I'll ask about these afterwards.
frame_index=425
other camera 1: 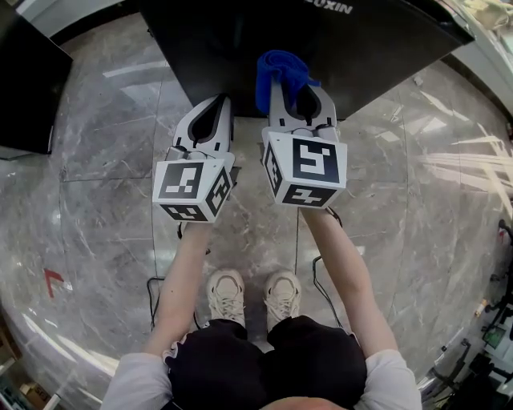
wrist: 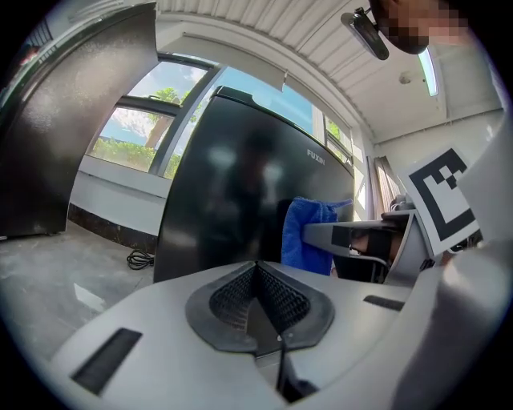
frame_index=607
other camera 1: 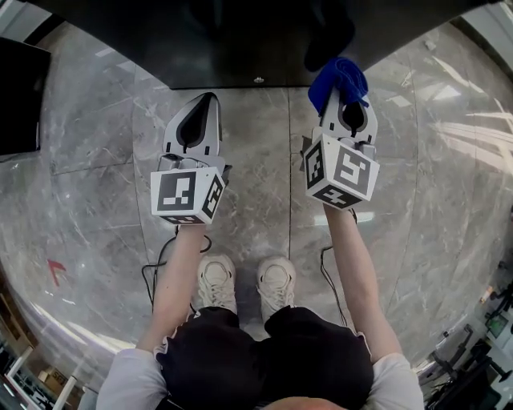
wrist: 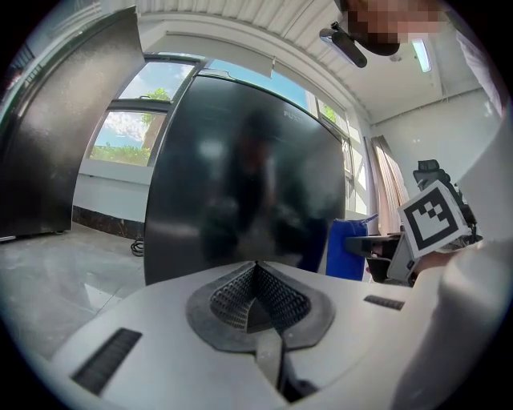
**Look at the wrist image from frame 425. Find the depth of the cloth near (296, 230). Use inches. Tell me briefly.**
Maybe 6.2 in.

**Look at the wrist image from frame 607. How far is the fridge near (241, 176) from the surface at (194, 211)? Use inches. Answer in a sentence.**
They're about 3.2 in apart.

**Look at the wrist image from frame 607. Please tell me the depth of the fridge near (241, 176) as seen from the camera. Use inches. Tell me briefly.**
6.8 in from the camera.

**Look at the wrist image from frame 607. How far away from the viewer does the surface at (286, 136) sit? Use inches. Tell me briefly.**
About 8.0 in from the camera.

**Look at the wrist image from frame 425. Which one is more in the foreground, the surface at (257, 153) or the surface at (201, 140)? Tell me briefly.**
Closer: the surface at (201, 140)

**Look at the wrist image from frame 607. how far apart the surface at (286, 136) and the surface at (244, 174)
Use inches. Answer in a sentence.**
That's roughly 4.4 in.

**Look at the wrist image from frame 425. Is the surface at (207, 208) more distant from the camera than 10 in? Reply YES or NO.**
NO

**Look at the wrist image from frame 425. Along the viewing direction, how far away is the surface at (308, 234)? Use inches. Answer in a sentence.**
Its depth is about 5.7 in.

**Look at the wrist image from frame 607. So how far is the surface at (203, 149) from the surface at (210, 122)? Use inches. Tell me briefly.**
Around 1.9 in.

